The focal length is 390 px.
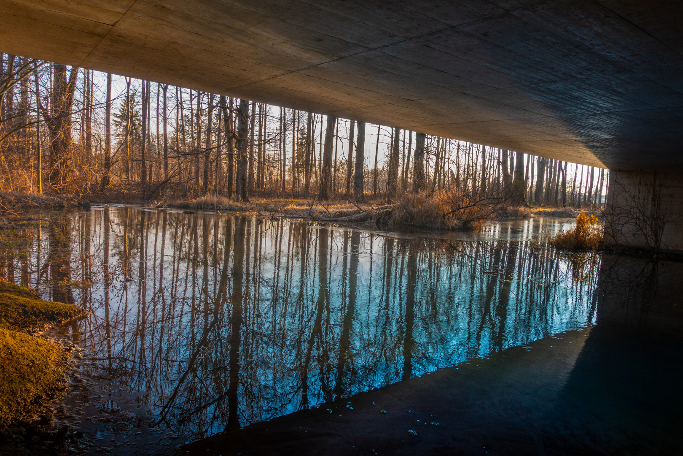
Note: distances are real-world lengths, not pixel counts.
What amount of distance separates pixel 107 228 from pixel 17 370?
9459 mm

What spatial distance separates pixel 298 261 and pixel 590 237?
9.51 metres

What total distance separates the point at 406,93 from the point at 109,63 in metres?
3.95

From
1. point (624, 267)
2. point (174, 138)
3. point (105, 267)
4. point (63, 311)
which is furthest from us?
point (174, 138)

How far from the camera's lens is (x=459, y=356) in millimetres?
3725

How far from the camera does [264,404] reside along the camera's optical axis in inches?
108

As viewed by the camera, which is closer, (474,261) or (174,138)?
(474,261)

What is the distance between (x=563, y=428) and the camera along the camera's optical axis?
269 centimetres

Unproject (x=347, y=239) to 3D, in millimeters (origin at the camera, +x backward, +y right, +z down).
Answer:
(-11211, 174, 318)

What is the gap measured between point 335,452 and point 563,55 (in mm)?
3877

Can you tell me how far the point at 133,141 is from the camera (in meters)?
35.3

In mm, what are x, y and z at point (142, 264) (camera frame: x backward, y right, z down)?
(-6664, -3365, 625)

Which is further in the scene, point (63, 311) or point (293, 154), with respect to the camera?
point (293, 154)

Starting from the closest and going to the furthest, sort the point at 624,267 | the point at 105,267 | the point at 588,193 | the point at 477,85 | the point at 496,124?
the point at 477,85, the point at 105,267, the point at 496,124, the point at 624,267, the point at 588,193

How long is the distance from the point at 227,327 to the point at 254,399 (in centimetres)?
138

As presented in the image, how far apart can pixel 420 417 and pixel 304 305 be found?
2.44 metres

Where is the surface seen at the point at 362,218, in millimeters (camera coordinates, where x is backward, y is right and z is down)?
(-16766, 889, -404)

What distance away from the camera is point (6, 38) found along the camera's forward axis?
4137mm

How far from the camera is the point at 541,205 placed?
135ft

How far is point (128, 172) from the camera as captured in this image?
2631 centimetres

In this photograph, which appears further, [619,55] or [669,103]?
[669,103]

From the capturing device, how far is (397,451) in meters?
2.35

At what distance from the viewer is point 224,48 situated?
420 centimetres
